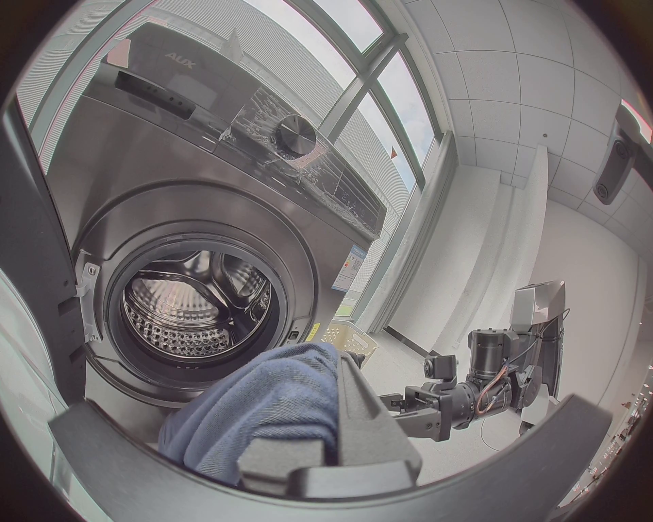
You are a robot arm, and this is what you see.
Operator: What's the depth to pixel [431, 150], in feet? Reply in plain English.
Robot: 6.2 feet or so.
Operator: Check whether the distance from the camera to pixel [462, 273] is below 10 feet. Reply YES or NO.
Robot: YES.
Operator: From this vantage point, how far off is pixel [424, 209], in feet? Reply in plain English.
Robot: It's 5.8 feet away.
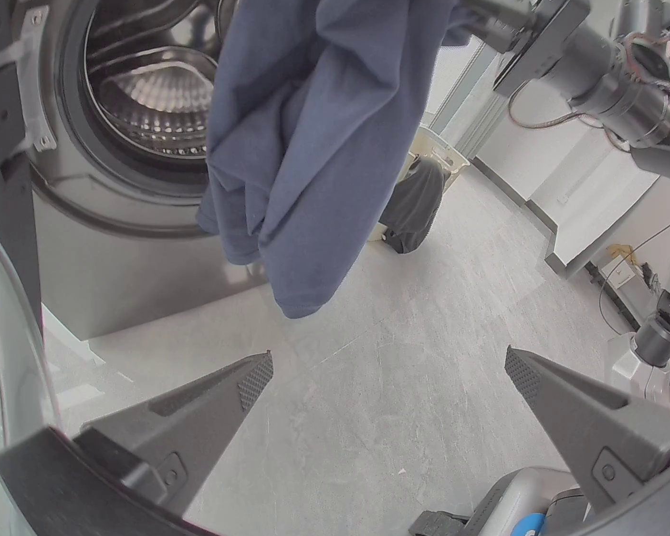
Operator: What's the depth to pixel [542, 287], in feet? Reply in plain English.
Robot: 3.7 feet or so.
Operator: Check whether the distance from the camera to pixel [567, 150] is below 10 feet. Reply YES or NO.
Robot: YES.
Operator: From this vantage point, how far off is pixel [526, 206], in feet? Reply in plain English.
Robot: It's 6.3 feet away.
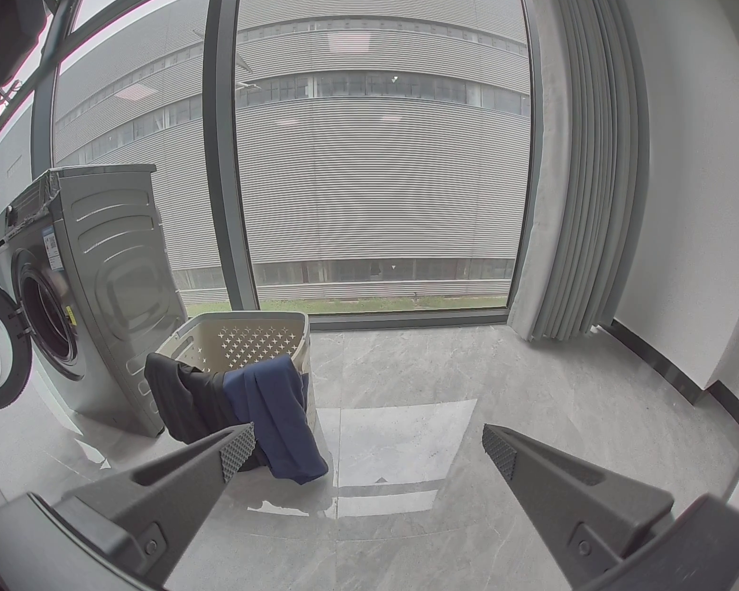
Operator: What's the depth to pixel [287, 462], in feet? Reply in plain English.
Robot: 1.6 feet or so.
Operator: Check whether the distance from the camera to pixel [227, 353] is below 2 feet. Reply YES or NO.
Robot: NO.
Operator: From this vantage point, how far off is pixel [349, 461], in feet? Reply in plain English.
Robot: It's 2.0 feet away.
